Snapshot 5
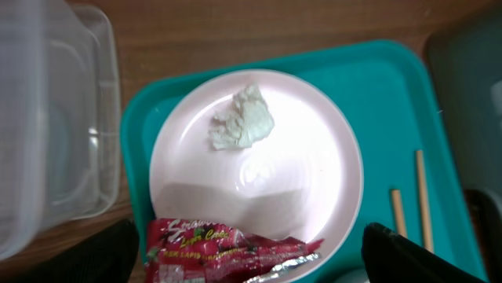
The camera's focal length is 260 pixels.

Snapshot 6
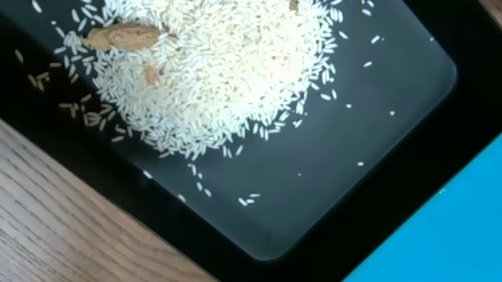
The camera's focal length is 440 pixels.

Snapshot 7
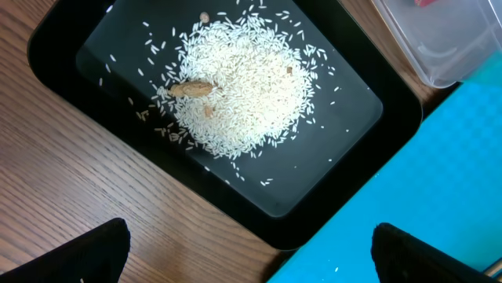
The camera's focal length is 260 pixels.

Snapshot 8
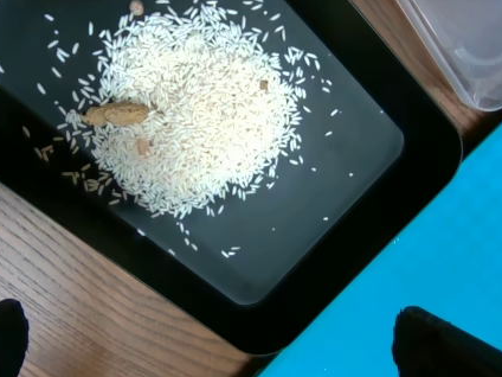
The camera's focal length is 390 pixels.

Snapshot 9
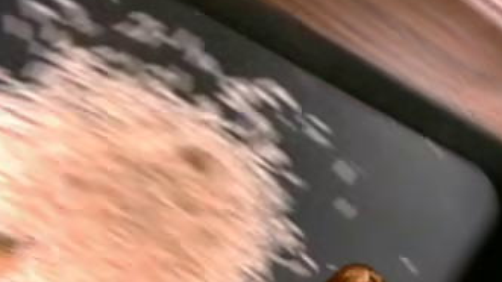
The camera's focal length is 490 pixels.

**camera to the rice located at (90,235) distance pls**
The rice located at (90,235) sits about 0.181 metres away.

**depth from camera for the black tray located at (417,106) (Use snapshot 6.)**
It's about 0.265 metres away.

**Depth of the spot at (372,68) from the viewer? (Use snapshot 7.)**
Looks like 0.222 metres.

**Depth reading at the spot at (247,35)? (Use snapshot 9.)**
It's about 0.170 metres away.

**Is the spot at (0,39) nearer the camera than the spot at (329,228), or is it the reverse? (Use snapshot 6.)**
I'd say the spot at (0,39).

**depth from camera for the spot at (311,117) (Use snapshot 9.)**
I'd say 0.172 metres.

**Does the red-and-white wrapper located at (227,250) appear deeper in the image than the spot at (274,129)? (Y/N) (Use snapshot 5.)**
N

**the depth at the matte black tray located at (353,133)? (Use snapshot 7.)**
That's 0.261 metres.

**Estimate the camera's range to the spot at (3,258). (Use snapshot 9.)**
Roughly 0.183 metres.

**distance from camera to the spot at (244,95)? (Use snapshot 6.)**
Maybe 0.238 metres.

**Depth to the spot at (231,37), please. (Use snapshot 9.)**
Its depth is about 0.170 metres.

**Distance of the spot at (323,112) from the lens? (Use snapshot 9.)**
The camera is 0.172 metres from the spot at (323,112).

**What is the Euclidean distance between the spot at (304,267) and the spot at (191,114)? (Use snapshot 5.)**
I'd say 0.164 metres.

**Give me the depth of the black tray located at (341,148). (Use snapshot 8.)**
Estimated at 0.262 metres.

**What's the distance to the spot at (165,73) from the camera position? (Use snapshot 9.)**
That's 0.173 metres.

